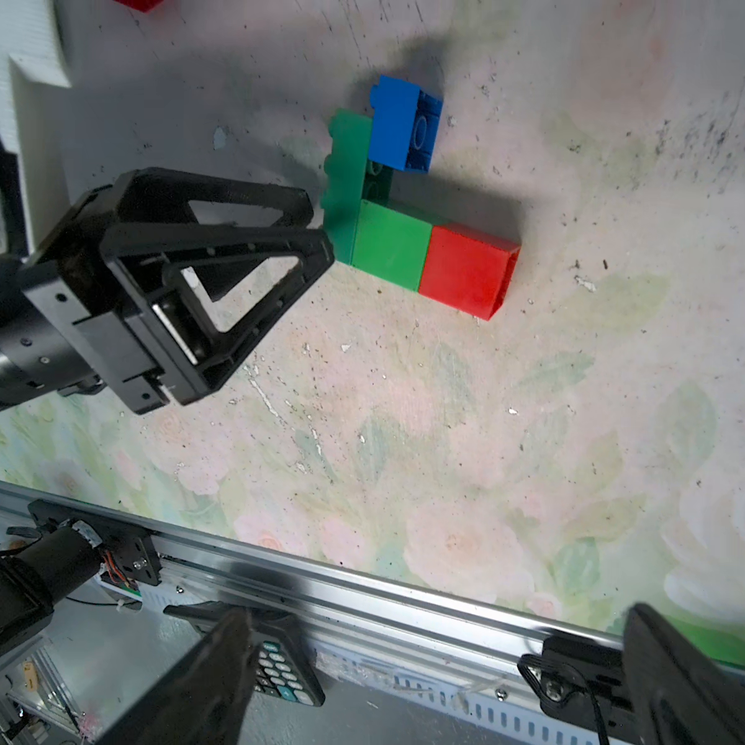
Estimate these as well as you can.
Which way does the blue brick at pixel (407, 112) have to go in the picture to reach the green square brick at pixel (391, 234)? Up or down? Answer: Down
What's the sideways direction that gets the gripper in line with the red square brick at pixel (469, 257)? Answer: Right
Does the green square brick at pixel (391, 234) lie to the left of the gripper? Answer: Yes
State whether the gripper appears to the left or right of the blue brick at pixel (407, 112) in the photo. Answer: Right
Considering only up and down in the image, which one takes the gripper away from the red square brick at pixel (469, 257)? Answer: Down
